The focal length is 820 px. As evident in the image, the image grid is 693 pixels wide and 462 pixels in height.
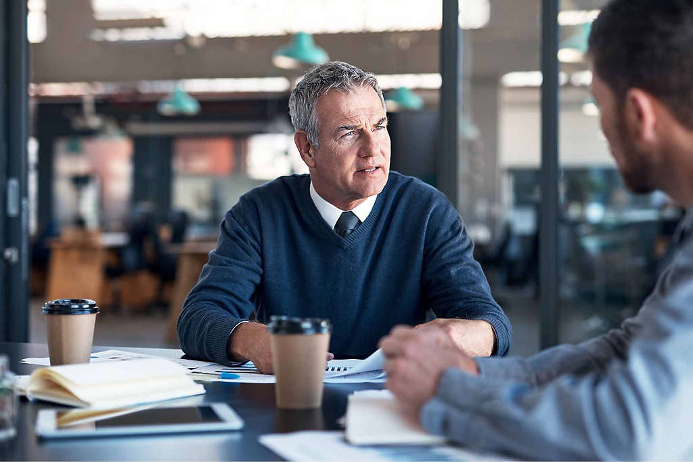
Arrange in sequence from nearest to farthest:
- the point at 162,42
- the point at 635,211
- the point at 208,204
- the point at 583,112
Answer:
1. the point at 635,211
2. the point at 583,112
3. the point at 162,42
4. the point at 208,204

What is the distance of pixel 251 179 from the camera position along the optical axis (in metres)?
14.1

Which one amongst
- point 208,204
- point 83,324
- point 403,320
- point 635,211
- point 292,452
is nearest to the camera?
point 292,452

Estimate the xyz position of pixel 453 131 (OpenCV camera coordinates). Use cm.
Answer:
(41, -38, 313)

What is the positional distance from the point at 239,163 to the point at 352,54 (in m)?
4.13

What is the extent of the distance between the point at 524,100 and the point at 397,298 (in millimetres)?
10922

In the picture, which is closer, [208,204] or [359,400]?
[359,400]

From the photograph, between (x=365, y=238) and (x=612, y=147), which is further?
(x=365, y=238)

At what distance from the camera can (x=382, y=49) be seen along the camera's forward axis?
10664mm

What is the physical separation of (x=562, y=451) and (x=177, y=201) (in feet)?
44.4

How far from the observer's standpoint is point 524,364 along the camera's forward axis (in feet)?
3.68

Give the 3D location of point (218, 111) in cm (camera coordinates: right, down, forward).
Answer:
(-207, -194, 1327)

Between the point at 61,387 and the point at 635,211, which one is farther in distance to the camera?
the point at 635,211

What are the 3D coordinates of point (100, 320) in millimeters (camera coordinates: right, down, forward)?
(-2676, 968, 8883)

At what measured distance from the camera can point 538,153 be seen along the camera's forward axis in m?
3.21

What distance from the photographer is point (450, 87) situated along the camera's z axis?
3.11 meters

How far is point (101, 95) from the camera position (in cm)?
1288

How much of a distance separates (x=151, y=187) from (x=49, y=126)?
6.48 ft

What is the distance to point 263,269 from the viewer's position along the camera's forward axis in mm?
1993

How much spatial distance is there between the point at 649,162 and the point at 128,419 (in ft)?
2.43

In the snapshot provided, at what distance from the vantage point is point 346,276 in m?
1.99

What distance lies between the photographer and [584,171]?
848cm

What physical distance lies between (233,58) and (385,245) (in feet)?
32.5
